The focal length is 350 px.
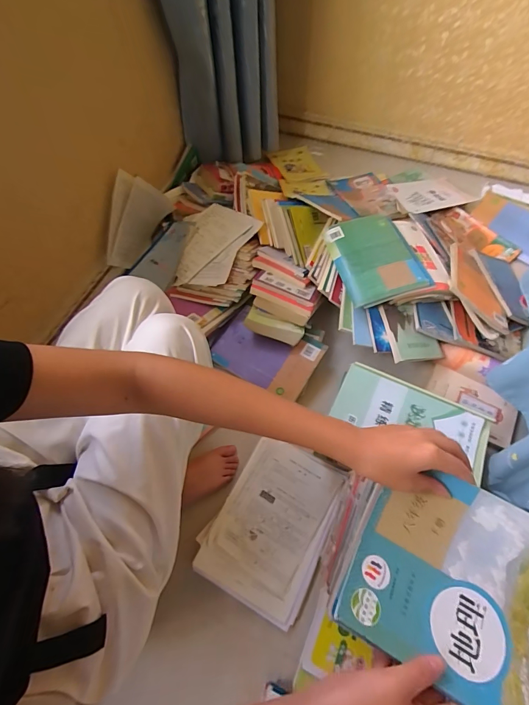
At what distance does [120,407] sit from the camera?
0.33 metres

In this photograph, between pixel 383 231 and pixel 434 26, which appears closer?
pixel 383 231

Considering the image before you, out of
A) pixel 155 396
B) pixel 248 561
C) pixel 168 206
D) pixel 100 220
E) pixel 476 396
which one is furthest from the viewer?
pixel 168 206

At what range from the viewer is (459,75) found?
1117mm

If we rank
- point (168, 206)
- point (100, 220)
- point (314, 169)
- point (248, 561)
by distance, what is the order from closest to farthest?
point (248, 561) < point (100, 220) < point (168, 206) < point (314, 169)

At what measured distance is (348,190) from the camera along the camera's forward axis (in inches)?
48.05

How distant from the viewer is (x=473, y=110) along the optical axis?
1.17 metres

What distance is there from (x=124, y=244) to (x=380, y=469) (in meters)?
1.03

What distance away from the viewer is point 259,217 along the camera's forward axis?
1.07 metres

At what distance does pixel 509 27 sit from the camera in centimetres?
98.9

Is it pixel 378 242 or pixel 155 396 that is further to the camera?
pixel 378 242

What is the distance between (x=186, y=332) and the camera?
521 millimetres

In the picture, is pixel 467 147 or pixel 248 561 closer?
pixel 248 561

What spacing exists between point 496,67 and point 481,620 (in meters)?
1.42

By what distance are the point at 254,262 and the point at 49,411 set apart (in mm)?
757

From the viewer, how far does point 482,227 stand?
1129mm

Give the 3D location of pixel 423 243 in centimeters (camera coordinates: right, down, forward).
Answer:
(42.4, -29.2, 93.6)

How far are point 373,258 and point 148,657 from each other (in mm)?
975

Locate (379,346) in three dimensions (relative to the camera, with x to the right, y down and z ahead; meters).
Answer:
(0.278, -0.015, 0.843)

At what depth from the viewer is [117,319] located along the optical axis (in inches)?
20.91

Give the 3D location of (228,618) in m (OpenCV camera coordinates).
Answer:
(-0.070, 0.523, 0.688)

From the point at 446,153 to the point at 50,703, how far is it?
1697mm
